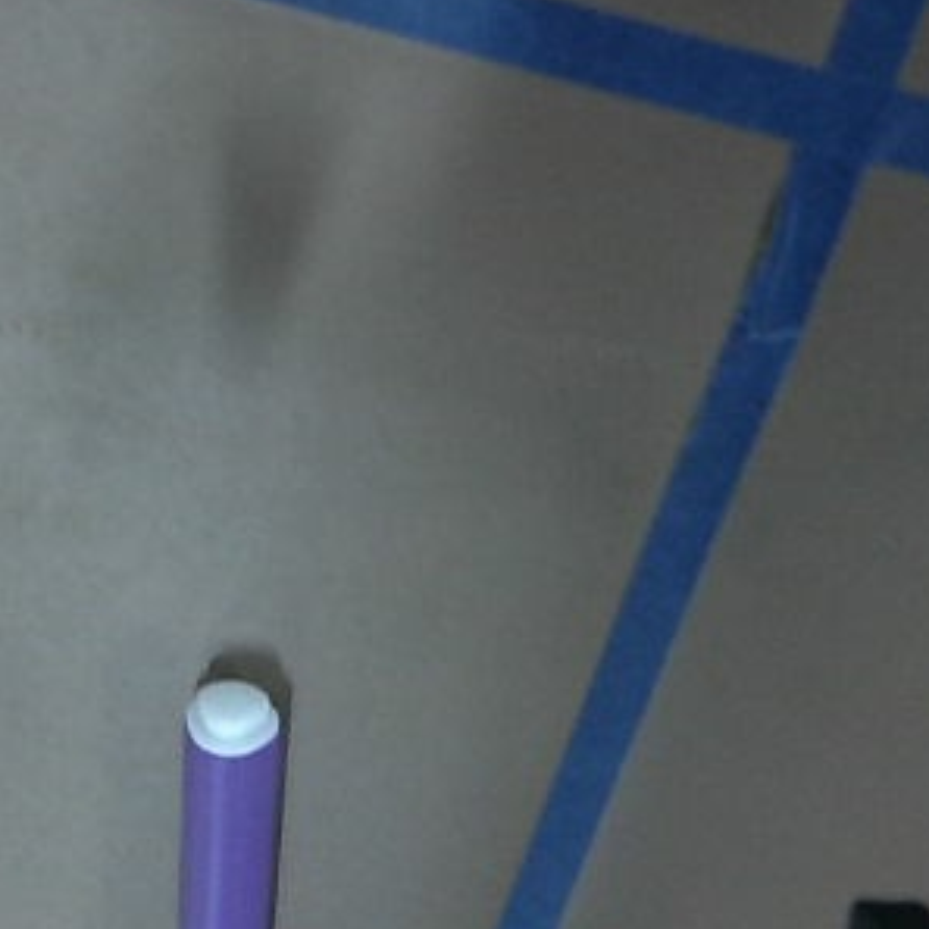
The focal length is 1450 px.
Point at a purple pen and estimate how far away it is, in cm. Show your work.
Location: (233, 749)
Edges: (180, 921), (271, 925)
Apparent size = sqrt((271 - 180)^2 + (925 - 921)^2) = 91 px
Actual size: about 1.5 cm
Distance = focal length * actual size / apparent size = 1450 * 1.5 / 91 = 23.9 cm
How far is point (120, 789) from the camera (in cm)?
24.7
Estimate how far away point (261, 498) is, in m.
0.224
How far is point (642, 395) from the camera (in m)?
0.212
